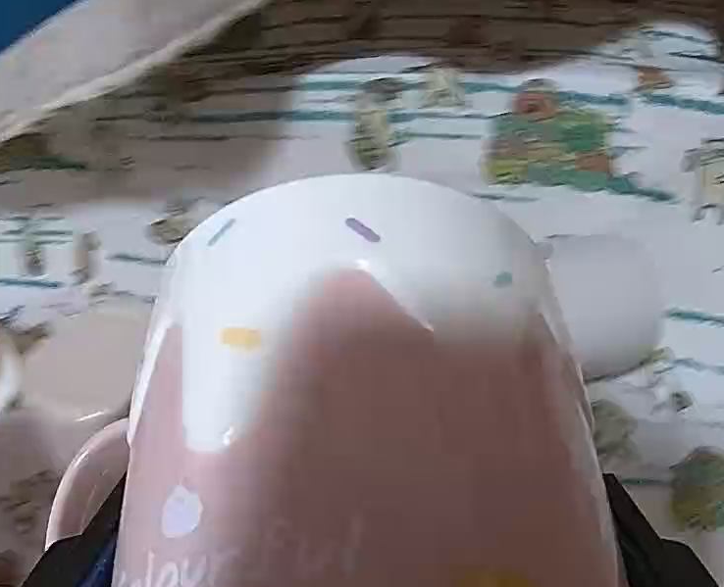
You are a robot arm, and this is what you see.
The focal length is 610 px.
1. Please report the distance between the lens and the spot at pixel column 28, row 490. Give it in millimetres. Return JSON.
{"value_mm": 284}
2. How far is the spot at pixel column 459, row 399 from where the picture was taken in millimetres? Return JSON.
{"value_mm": 73}
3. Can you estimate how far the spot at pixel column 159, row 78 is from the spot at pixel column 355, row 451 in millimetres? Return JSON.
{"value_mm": 358}
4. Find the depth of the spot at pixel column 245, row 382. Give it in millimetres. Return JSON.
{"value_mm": 73}
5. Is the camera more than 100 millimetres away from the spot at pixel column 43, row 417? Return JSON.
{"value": true}
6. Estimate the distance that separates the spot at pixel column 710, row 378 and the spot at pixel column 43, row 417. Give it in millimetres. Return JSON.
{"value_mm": 353}
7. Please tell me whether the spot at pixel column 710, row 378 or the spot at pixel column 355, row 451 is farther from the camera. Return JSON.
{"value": "spot at pixel column 710, row 378"}
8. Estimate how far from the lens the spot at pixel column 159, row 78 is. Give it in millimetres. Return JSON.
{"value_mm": 360}
